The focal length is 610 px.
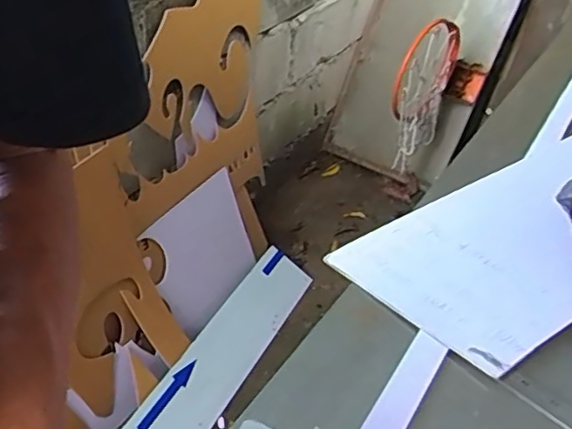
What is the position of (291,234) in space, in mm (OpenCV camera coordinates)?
(11, 66, 1993)

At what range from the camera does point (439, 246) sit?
67.2cm

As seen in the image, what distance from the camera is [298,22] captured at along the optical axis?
185.3cm

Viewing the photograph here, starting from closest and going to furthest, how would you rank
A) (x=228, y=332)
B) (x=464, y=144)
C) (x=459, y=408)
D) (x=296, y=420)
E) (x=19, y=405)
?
(x=19, y=405)
(x=296, y=420)
(x=459, y=408)
(x=228, y=332)
(x=464, y=144)

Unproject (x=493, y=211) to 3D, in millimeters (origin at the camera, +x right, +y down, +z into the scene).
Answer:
(230, -1, 733)

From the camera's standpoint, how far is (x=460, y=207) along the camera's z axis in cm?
74.0

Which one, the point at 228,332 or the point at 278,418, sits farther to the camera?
the point at 228,332

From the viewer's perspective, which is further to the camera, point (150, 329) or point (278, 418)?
point (150, 329)

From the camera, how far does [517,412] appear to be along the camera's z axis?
51.0cm

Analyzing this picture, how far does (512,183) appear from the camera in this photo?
78.4 cm

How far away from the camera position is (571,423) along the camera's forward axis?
50.4cm

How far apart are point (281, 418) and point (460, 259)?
0.284 meters

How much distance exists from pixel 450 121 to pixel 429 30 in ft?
1.460

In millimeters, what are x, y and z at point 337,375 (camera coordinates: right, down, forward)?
(40, 133, 507)

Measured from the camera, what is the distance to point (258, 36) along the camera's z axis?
1.657 meters

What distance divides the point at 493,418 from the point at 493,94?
5.728 ft

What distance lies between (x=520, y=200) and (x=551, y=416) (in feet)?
1.003

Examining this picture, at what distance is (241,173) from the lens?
5.770 ft

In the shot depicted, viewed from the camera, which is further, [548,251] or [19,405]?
[548,251]

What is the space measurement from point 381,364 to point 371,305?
0.075 metres

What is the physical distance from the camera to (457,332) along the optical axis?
56.0cm

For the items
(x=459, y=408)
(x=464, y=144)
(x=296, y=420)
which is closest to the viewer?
(x=296, y=420)

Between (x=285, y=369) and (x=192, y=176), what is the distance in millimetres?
1092
